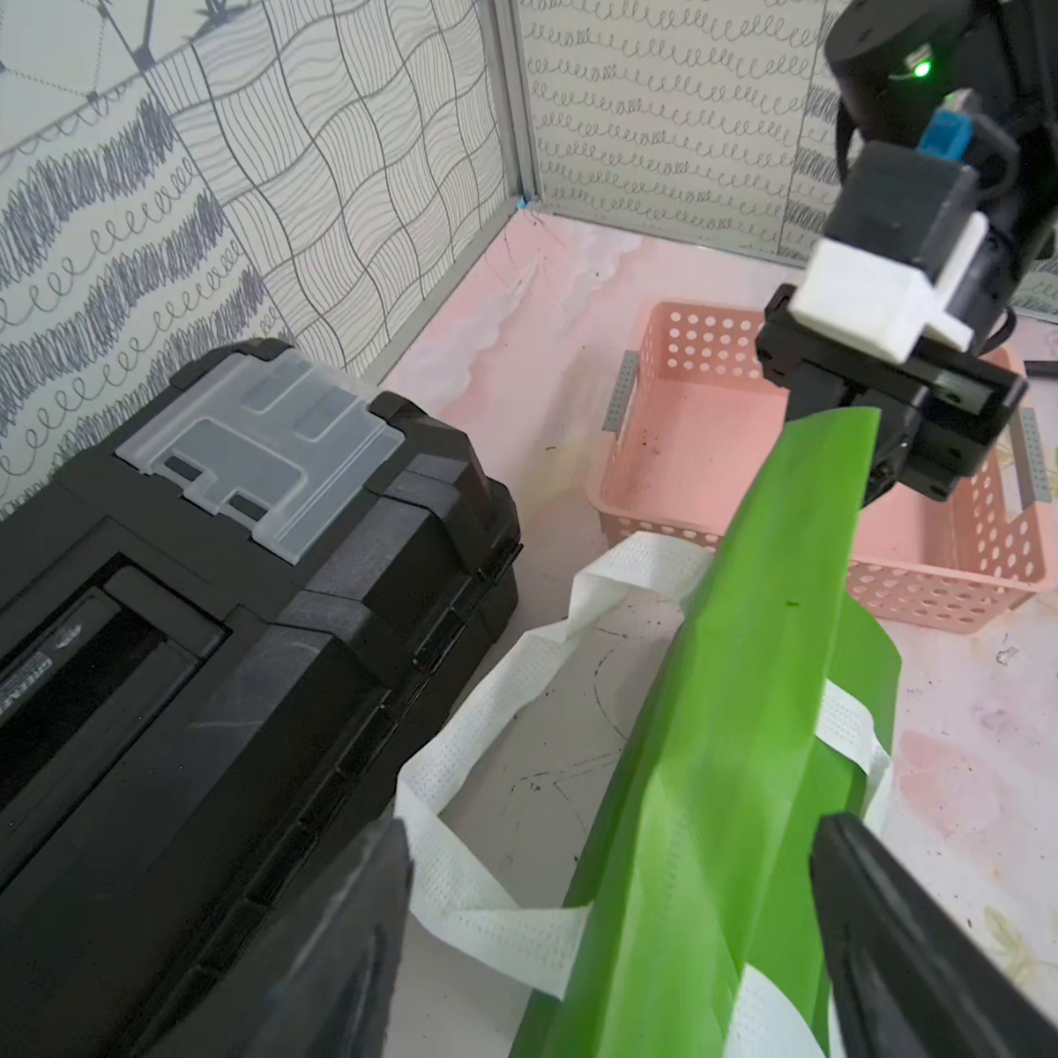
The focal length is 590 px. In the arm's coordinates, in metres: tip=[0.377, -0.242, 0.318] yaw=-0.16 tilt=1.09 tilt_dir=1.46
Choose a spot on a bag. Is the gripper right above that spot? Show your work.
Bag: at (672, 960)
Where the gripper would land: (638, 893)
Error right in the picture ≈ 0.007 m
Error up in the picture ≈ -0.013 m
Picture right, in the arm's axes = (cos(yaw), sin(yaw)) = (cos(-0.16), sin(-0.16)) = (0.987, -0.159)
Picture up, in the arm's axes = (-sin(yaw), cos(yaw)) = (0.159, 0.987)
Move = error right × picture right + error up × picture up = 0.007 × (0.987, -0.159) + (-0.013) × (0.159, 0.987) = (0.005, -0.014) m
New position = tip + move = (0.377, -0.242) + (0.005, -0.014) = (0.382, -0.256) m
Length of the move = √(0.005² + (-0.014)²) = 0.015 m
Lined up (within 0.02 m)? 0.015 < 0.02, so yes
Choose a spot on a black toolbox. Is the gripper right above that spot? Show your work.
Black toolbox: at (131, 718)
Where the gripper would land: (638, 893)
Error right in the picture ≈ -0.199 m
Error up in the picture ≈ 0.062 m
Picture right, in the arm's axes = (cos(yaw), sin(yaw)) = (cos(-0.16), sin(-0.16)) = (0.987, -0.159)
Picture up, in the arm's axes = (-sin(yaw), cos(yaw)) = (0.159, 0.987)
Move = error right × picture right + error up × picture up = -0.199 × (0.987, -0.159) + 0.062 × (0.159, 0.987) = (-0.187, 0.093) m
New position = tip + move = (0.377, -0.242) + (-0.187, 0.093) = (0.190, -0.149) m
Length of the move = √((-0.187)² + 0.093²) = 0.209 m
Lined up (within 0.02 m)? 0.209 ≥ 0.02, so no
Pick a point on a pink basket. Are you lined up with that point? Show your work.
Pink basket: at (913, 585)
Where the gripper would land: (638, 893)
Error right in the picture ≈ 0.173 m
Error up in the picture ≈ 0.174 m
Picture right, in the arm's axes = (cos(yaw), sin(yaw)) = (cos(-0.16), sin(-0.16)) = (0.987, -0.159)
Picture up, in the arm's axes = (-sin(yaw), cos(yaw)) = (0.159, 0.987)
Move = error right × picture right + error up × picture up = 0.173 × (0.987, -0.159) + 0.174 × (0.159, 0.987) = (0.198, 0.144) m
New position = tip + move = (0.377, -0.242) + (0.198, 0.144) = (0.575, -0.098) m
Length of the move = √(0.198² + 0.144²) = 0.245 m
Lined up (within 0.02 m)? 0.245 ≥ 0.02, so no
